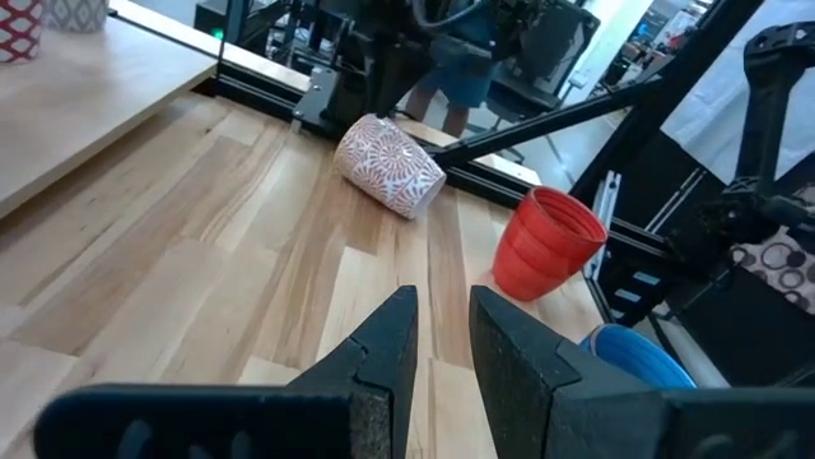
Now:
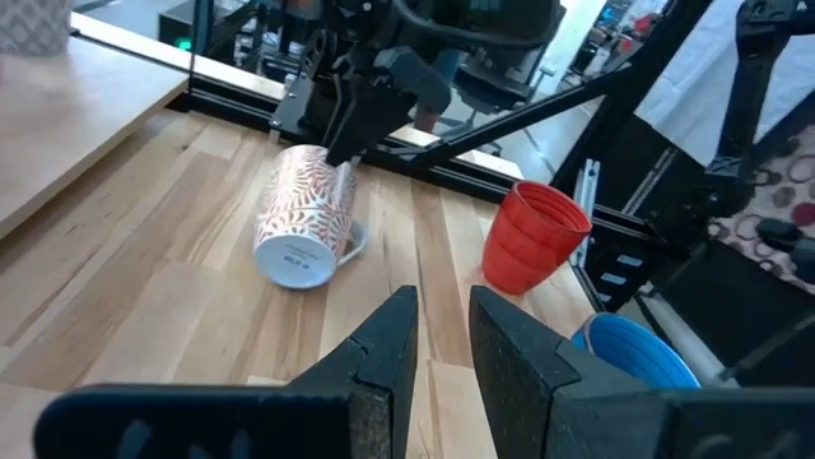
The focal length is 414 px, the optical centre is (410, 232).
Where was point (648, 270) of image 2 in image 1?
[665, 291]
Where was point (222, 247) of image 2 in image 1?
[234, 230]
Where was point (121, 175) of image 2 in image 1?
[144, 152]
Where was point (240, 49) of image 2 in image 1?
[271, 43]
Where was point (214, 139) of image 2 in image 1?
[237, 125]
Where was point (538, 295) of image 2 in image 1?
[547, 303]
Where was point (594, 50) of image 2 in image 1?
[626, 65]
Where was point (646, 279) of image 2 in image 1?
[662, 299]
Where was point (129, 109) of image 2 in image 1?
[156, 88]
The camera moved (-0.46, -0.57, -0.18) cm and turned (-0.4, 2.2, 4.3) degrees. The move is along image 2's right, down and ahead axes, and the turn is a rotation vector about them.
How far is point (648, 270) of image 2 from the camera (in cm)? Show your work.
In image 1: (665, 291)
Lens distortion: small
With the camera's turn undone = (665, 291) rotated by (0.4, -2.2, -4.3) degrees = (647, 269)
Disparity in x = 647 - 648 = -1 px, too small to triangulate
Depth ~ 70.2 cm
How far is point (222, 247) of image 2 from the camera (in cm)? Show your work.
In image 1: (234, 230)
Lens distortion: small
With the camera's turn undone = (234, 230) rotated by (0.4, -2.2, -4.3) degrees = (215, 241)
Disparity in x = 215 - 222 = -7 px, too small to triangulate
Depth ~ 35.5 cm
